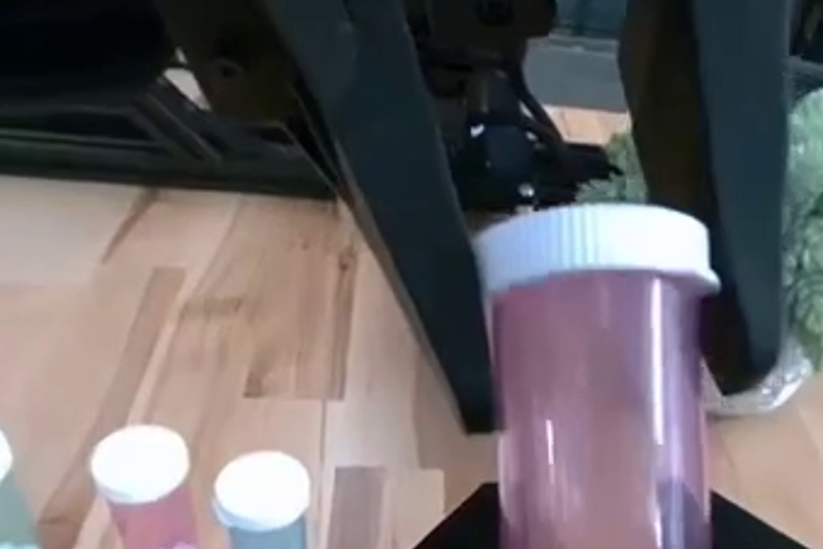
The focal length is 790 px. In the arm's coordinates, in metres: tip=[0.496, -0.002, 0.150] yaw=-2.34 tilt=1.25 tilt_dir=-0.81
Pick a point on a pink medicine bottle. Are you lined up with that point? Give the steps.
Pink medicine bottle: at (600, 499)
Going straight down, the gripper lands at: (602, 511)
Gap right in the picture ≈ -0.005 m
Gap up in the picture ≈ -0.016 m
Picture right, in the arm's axes = (cos(yaw), sin(yaw)) = (cos(-2.34), sin(-2.34)) = (-0.696, -0.718)
Picture up, in the arm's axes = (-sin(yaw), cos(yaw)) = (0.718, -0.696)
Move = gap right × picture right + gap up × picture up = -0.005 × (-0.696, -0.718) + (-0.016) × (0.718, -0.696) = (-0.008, 0.015) m
Goal = tip + move = (0.496, -0.002) + (-0.008, 0.015) = (0.488, 0.013) m
Distance to move = √((-0.008)² + 0.015²) = 0.017 m
Lined up (within 0.02 m)? 0.017 < 0.02, so yes
